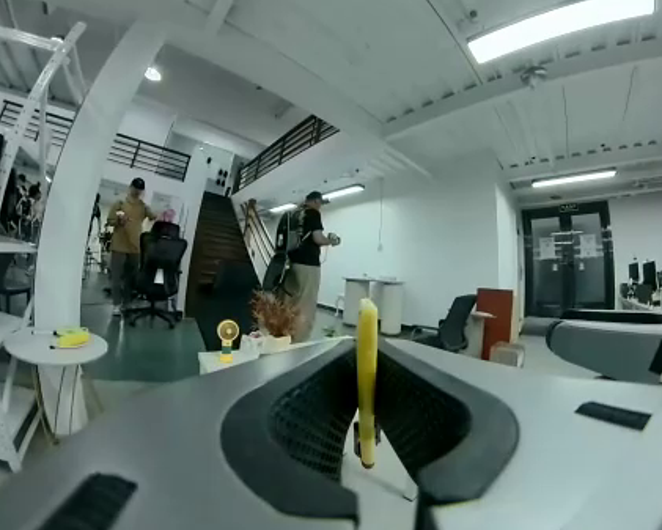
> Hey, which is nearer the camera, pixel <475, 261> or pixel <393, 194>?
pixel <475, 261>
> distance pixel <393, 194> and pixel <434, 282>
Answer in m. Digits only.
1.61
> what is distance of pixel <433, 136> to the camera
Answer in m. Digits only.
2.48
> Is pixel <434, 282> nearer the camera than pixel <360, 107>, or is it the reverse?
pixel <360, 107>
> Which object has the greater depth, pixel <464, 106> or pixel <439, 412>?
pixel <464, 106>
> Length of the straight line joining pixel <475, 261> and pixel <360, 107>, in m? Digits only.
2.33
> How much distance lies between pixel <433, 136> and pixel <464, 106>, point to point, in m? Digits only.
0.89
